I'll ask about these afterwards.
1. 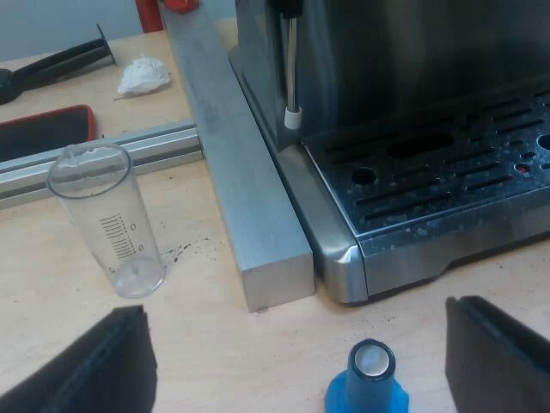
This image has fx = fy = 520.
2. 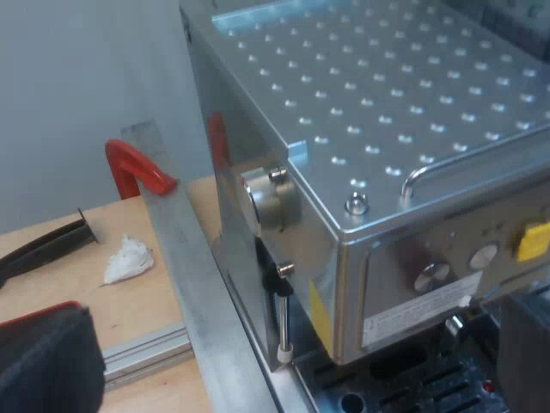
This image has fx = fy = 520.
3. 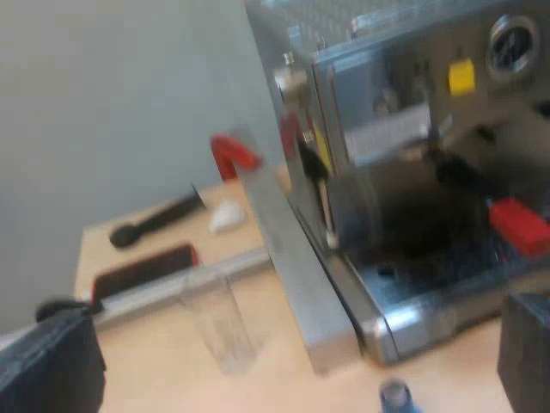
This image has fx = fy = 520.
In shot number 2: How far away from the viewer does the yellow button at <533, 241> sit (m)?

~0.260 m

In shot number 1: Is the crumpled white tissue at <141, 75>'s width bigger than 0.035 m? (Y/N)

Y

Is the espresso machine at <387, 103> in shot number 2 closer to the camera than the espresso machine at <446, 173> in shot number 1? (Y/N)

Y

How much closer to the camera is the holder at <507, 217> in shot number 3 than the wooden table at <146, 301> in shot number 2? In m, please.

0.211 m

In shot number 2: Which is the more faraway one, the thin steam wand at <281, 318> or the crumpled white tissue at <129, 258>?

the crumpled white tissue

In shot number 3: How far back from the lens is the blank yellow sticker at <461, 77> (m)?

~0.391 m

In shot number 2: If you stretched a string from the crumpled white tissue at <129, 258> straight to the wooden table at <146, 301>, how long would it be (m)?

~0.054 m

